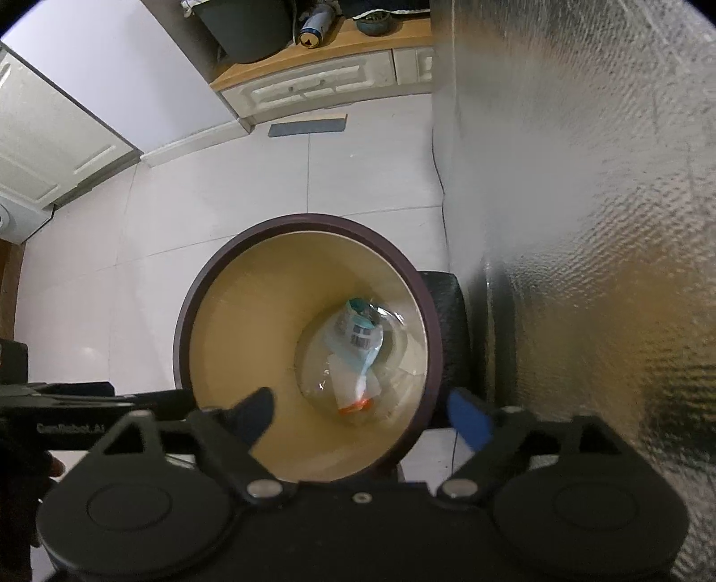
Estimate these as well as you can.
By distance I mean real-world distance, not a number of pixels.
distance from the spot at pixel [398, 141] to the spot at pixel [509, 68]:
69.9 centimetres.
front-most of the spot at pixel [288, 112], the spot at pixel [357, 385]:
The spot at pixel [357, 385].
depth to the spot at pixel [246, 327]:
36.4 centimetres.
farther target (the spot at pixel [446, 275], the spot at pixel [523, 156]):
The spot at pixel [446, 275].
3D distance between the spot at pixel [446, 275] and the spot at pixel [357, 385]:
21.9 centimetres.
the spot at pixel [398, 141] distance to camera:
81.4 centimetres.
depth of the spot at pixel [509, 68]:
17.4 centimetres.
